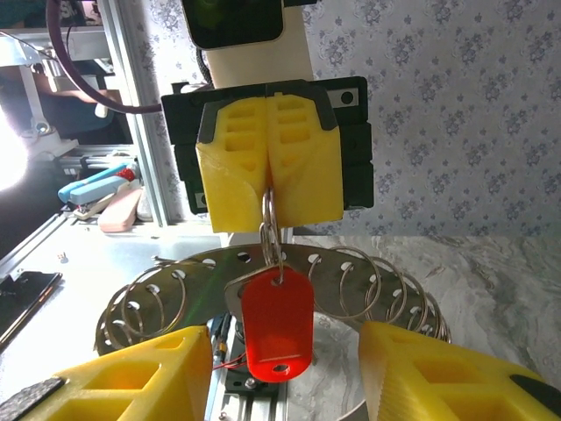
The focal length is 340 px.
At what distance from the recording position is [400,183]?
72.7 centimetres

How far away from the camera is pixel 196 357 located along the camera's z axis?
79 mm

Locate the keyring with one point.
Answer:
(183, 301)

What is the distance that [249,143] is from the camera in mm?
120

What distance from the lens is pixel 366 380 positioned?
0.286 ft

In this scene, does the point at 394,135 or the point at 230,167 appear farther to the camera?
the point at 394,135

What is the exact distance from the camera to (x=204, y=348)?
86mm

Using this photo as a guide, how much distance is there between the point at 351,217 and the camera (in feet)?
2.538

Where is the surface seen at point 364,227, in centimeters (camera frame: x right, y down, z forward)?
(18.9, 3.8, 78.5)

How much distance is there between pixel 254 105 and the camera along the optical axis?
0.137 meters

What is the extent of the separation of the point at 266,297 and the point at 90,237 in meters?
0.771

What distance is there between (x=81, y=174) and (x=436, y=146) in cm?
104.2

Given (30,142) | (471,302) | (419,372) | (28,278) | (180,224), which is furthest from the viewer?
(30,142)

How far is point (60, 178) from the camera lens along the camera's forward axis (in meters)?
1.111

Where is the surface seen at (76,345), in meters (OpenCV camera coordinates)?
(-0.306, 0.200, 0.506)

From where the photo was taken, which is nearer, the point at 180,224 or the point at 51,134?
the point at 180,224

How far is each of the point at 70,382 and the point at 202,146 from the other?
0.077m

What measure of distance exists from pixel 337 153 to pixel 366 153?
0.215ft
